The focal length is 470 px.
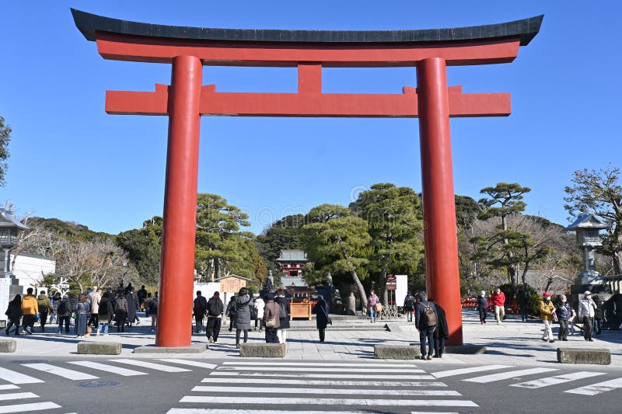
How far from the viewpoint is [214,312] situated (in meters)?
12.6

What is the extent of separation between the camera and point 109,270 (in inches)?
1521

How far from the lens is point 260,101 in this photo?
11891 millimetres

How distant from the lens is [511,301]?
88.8 feet

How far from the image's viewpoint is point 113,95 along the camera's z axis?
456 inches

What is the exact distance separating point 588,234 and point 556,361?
417 inches

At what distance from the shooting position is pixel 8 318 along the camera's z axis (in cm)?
1623

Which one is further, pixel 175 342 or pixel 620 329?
pixel 620 329

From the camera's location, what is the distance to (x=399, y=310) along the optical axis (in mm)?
27391

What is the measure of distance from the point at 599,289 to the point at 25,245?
33797 mm

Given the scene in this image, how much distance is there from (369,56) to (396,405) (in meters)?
9.07

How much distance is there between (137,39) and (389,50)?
255 inches

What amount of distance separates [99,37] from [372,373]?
33.6ft

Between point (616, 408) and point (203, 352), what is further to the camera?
point (203, 352)

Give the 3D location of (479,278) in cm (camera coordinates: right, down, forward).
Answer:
(1362, 579, 3781)

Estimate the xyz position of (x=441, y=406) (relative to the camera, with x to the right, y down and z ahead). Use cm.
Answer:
(163, 251, 586)

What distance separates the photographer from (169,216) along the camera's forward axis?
1117 centimetres

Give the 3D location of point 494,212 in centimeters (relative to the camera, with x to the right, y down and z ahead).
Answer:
(1171, 35, 2977)

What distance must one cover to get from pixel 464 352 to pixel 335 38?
8.46 metres

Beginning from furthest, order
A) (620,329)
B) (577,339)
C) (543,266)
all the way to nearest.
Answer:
(543,266), (620,329), (577,339)

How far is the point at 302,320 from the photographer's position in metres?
22.6

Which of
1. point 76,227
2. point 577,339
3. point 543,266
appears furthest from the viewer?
point 76,227
